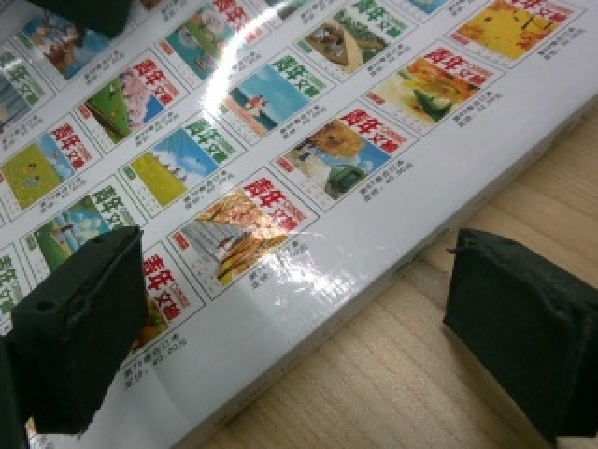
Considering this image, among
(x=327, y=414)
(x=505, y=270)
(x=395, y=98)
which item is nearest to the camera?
(x=505, y=270)

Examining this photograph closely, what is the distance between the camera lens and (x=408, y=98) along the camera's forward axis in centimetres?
12.7

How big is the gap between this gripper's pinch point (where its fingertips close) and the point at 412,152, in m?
0.043

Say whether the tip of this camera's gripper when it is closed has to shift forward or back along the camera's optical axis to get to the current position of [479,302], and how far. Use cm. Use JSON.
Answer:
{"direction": "back", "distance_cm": 3.2}

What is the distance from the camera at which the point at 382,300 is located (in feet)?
0.369

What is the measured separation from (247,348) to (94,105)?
4.22 inches

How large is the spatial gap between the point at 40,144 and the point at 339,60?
0.110 m

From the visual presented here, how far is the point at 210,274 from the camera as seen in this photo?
10.9 cm

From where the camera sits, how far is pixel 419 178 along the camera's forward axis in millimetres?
114

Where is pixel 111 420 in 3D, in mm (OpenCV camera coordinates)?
(-42, 44, 87)

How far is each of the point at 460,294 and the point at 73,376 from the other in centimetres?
7.3

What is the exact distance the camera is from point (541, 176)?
0.413 feet

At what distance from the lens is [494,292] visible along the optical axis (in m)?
0.076

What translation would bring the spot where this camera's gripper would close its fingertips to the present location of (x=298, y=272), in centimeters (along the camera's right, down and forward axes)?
(0.1, 0.6, -0.7)

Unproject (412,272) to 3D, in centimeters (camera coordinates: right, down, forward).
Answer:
(3.1, 1.3, 11.5)

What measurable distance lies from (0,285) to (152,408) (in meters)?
0.054

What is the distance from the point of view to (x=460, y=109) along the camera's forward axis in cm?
12.2

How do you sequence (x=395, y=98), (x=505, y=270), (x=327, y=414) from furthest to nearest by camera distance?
1. (x=395, y=98)
2. (x=327, y=414)
3. (x=505, y=270)

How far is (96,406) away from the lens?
0.214 feet

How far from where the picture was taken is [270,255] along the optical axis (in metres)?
0.109

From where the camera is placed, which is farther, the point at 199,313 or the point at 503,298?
the point at 199,313

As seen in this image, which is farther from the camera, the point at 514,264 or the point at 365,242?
the point at 365,242

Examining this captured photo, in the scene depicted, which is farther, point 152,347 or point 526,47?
point 526,47

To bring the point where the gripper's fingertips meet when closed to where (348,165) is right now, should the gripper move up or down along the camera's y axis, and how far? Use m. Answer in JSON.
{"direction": "up", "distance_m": 0.023}

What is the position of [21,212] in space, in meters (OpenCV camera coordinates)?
(-0.093, -0.004, 0.128)

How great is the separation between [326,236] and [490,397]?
5.4 centimetres

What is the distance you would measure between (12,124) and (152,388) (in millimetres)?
118
